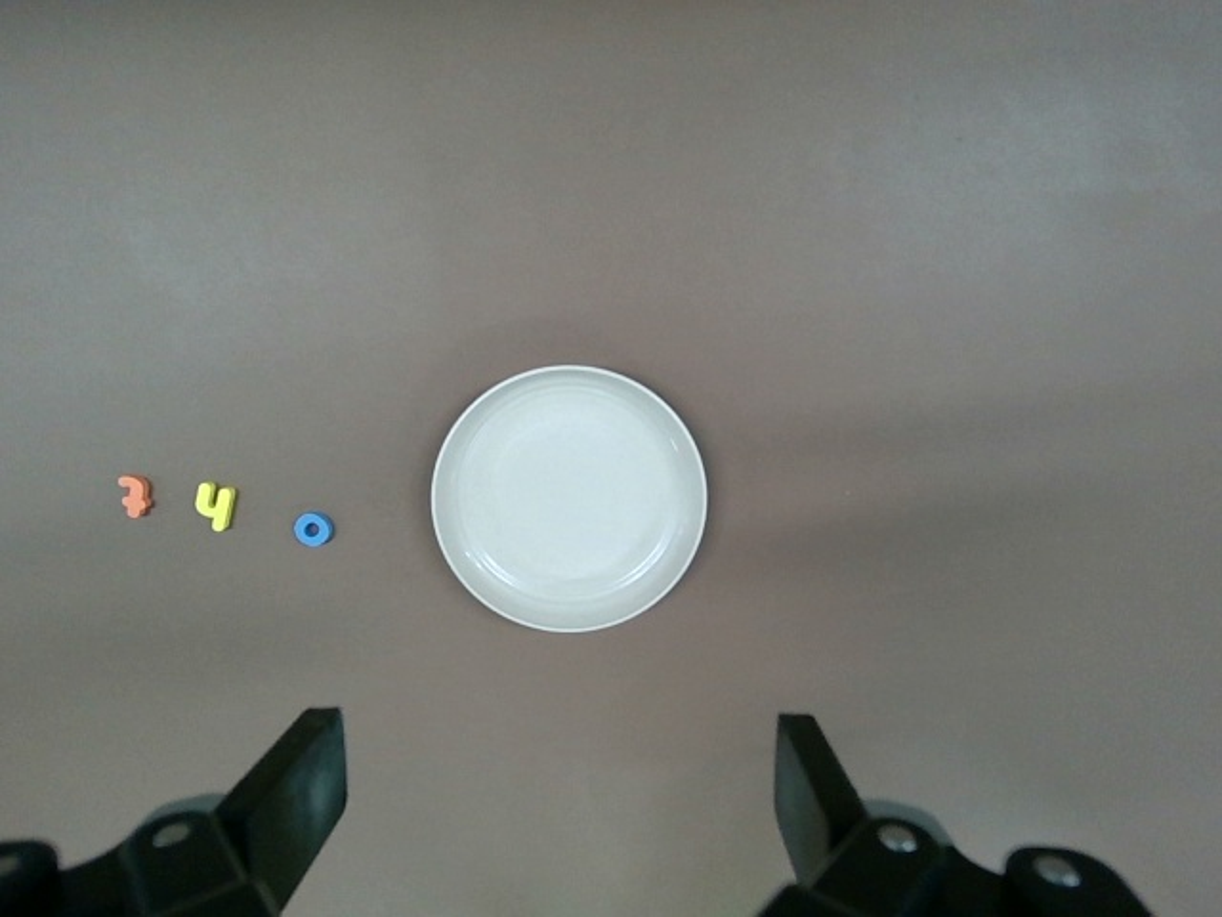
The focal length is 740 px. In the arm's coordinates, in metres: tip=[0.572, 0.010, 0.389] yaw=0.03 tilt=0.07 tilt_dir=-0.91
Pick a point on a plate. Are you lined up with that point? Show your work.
Plate: at (569, 491)
Spot straight below the gripper: (574, 453)
Offset right in the image ≈ -0.004 m
Offset up in the image ≈ -0.029 m
Image right, in the arm's axes = (cos(yaw), sin(yaw)) = (cos(0.03), sin(0.03)) = (1.000, 0.030)
Image up, in the arm's axes = (-sin(yaw), cos(yaw)) = (-0.030, 1.000)
Move = offset right · image right + offset up · image up = -0.004 · (1.000, 0.030) + (-0.029) · (-0.030, 1.000) = (-0.003, -0.029) m
Goal = tip + move = (0.572, 0.010) + (-0.003, -0.029) = (0.569, -0.019) m
Length of the move = √((-0.003)² + (-0.029)²) = 0.029 m
Lined up (within 0.02 m)? 0.029 ≥ 0.02, so no
